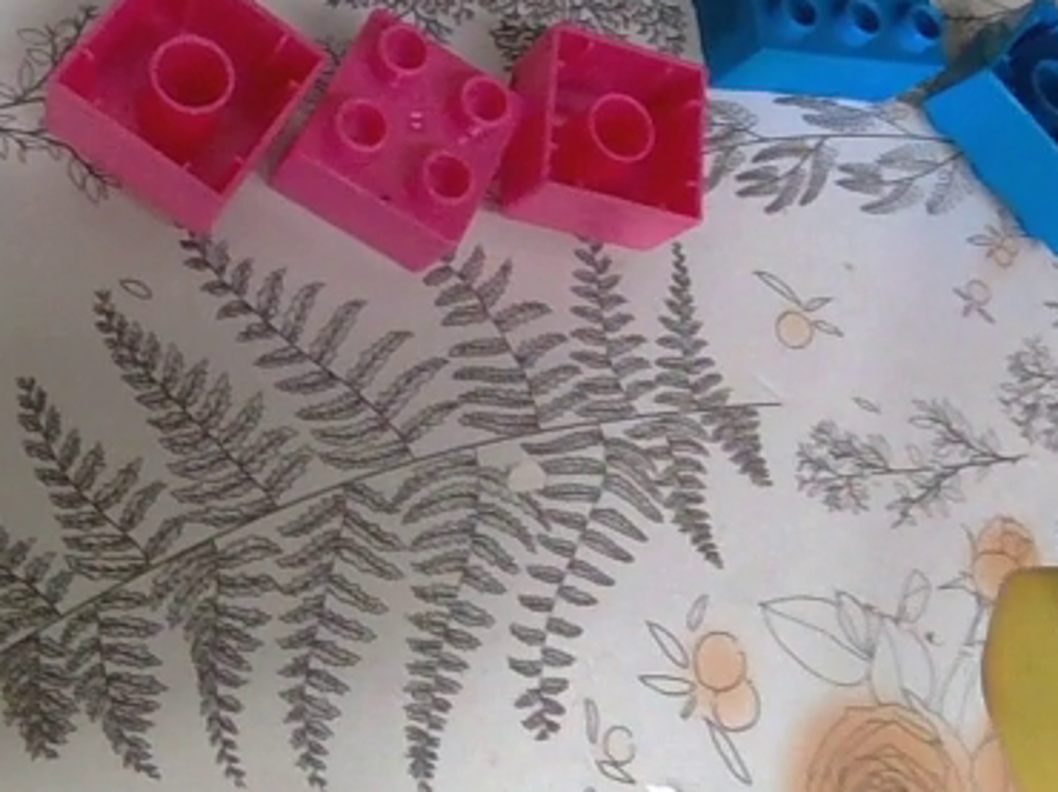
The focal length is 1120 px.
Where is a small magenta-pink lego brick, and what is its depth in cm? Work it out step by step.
Location: (181, 84)
Edges: (94, 26), (265, 150)
Size in the image = √((265 - 94)² + (150 - 26)²) = 211 px
True size ≈ 3.2 cm
Distance from the camera = focal length × true size / size in the image = 1120 × 3.2 / 211 = 17.0 cm
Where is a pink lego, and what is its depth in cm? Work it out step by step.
Location: (601, 164)
Edges: (597, 237), (621, 44)
Size in the image = √((621 - 597)² + (237 - 44)²) = 194 px
True size ≈ 3.5 cm
Distance from the camera = focal length × true size / size in the image = 1120 × 3.5 / 194 = 20.2 cm
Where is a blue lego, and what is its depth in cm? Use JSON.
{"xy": [1047, 121], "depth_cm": 24.1}
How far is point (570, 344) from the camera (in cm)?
20.7
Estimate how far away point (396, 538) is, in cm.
18.5
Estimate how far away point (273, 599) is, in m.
0.176
